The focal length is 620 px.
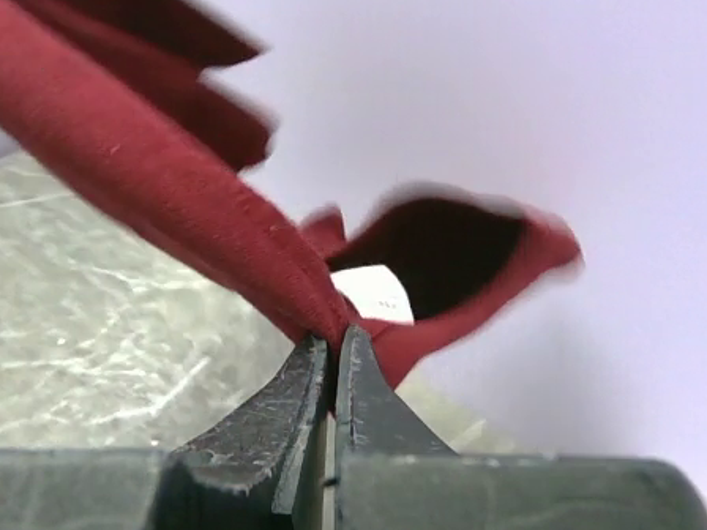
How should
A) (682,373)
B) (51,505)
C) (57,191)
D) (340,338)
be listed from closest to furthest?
1. (51,505)
2. (340,338)
3. (682,373)
4. (57,191)

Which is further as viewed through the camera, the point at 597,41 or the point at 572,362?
the point at 572,362

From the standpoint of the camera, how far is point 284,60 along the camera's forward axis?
687 millimetres

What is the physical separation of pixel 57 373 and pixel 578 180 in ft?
1.911

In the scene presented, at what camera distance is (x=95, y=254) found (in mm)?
816

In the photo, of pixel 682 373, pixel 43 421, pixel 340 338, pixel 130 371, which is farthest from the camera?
pixel 130 371

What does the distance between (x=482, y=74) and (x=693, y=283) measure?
0.264 meters

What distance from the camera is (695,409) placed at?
607 millimetres

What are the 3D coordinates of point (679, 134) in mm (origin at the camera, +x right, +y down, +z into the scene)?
(258, -103, 486)

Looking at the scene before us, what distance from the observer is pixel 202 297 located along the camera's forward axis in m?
0.803

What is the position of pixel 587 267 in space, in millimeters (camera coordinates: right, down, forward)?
(226, 2, 596)

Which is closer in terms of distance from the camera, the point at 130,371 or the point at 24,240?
the point at 130,371

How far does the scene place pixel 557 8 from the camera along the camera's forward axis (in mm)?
493

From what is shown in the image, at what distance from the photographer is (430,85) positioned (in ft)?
1.957

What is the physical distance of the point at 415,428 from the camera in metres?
0.088

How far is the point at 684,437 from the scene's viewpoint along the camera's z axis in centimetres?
63.3

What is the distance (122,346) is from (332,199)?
0.993ft

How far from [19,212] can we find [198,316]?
29.7 cm

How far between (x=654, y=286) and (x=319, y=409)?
54.5 cm

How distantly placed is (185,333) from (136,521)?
757 mm

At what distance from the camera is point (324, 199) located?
0.761m

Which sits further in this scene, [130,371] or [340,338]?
[130,371]

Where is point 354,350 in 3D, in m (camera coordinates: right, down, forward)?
(0.000, 0.018, 0.127)
